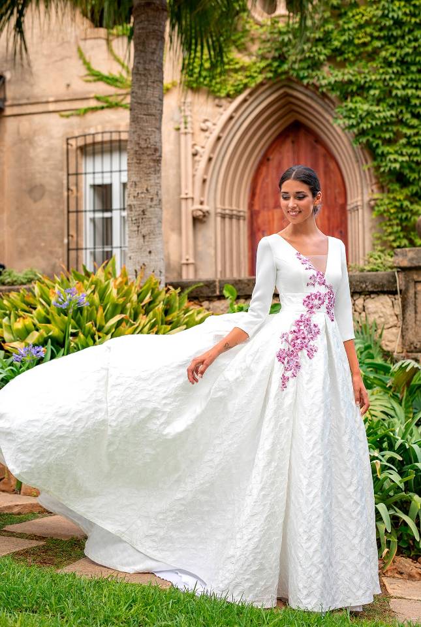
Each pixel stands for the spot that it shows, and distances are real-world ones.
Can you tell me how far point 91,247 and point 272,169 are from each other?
3179 millimetres

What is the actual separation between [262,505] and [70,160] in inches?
367

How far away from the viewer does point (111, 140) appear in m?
10.8

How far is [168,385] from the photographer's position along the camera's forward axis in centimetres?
290

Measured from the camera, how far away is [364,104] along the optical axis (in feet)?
31.0

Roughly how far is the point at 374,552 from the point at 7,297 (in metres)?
4.35

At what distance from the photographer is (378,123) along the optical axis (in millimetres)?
9352

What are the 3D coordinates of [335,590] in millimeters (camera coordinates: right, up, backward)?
(480, -1060, -2578)

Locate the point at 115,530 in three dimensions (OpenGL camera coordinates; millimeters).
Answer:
(-410, -935, -2896)

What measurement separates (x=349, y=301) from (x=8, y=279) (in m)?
7.09

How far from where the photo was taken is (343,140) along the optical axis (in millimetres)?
9742

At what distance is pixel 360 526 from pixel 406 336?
11.2 ft

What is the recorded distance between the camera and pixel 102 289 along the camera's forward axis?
17.3 feet

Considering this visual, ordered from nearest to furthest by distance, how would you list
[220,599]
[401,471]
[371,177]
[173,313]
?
[220,599] → [401,471] → [173,313] → [371,177]

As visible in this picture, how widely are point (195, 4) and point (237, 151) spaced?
396 cm

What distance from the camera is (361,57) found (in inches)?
380

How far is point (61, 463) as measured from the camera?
2883mm

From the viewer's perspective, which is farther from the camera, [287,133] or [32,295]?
[287,133]

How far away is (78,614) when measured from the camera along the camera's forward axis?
2.25 meters

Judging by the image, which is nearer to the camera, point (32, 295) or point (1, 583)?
point (1, 583)

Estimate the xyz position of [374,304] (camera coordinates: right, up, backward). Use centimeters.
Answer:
(157, 8, -642)

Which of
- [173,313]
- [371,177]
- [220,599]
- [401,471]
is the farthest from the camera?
[371,177]
